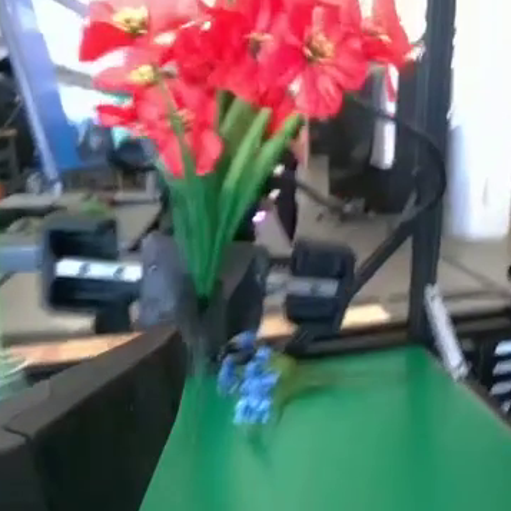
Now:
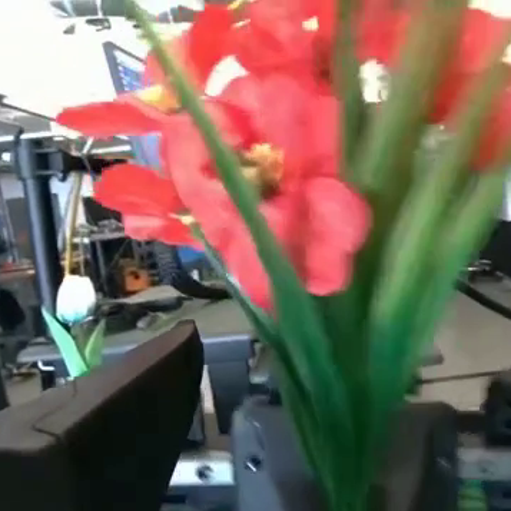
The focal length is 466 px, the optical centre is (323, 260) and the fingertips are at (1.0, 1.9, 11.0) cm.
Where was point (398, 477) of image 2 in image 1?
[230, 278]
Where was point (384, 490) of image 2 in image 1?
[222, 282]
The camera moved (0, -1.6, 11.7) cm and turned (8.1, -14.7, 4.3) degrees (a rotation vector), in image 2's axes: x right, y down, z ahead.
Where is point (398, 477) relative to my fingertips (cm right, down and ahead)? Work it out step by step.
Same point in image 1: (230, 278)
Lens distortion: small
With the camera's turn undone = (230, 278) rotated by (-8.1, 14.7, -4.3) degrees = (354, 347)
Disparity in y = 347 - 477 = -130 px
Pixels from centre = 347 - 260 = 87 px
Depth = (focal length * move down - pixels from centre * move ahead) / disparity = (466 * (-1.6) - 87 * 11.7) / (-130) = (-745.6 - 1017.9) / (-130) = -1763.5 / (-130) = 13.6 cm
Right of the camera = (x - centre x) * depth / focal length = (398 - 323) * 13.6 / 466 = 2.2 cm
Down from the camera = (y - centre y) * depth / focal length = (477 - 260) * 13.6 / 466 = 6.3 cm
From the fingertips = (right, down, depth) - fingertips = (2.2, 6.3, 13.6) - (1.0, 1.9, 11.0) = (1.2, 4.4, 2.6) cm
Between the fingers? no
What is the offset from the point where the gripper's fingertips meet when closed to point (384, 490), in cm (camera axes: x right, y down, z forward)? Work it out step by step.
Same point in image 1: (222, 282)
Lens distortion: small
With the camera's turn undone = (222, 282) rotated by (-8.1, 14.7, -4.3) degrees = (347, 351)
Disparity in y = 351 - 490 = -139 px
Pixels from centre = 351 - 260 = 91 px
Depth = (focal length * move down - pixels from centre * move ahead) / disparity = (466 * (-1.6) - 91 * 11.7) / (-139) = (-745.6 - 1064.7) / (-139) = -1810.3 / (-139) = 13.0 cm
Right of the camera = (x - centre x) * depth / focal length = (384 - 323) * 13.0 / 466 = 1.7 cm
Down from the camera = (y - centre y) * depth / focal length = (490 - 260) * 13.0 / 466 = 6.4 cm
From the fingertips = (right, down, depth) - fingertips = (1.7, 6.4, 13.0) - (1.0, 1.9, 11.0) = (0.7, 4.5, 2.0) cm
Between the fingers? no
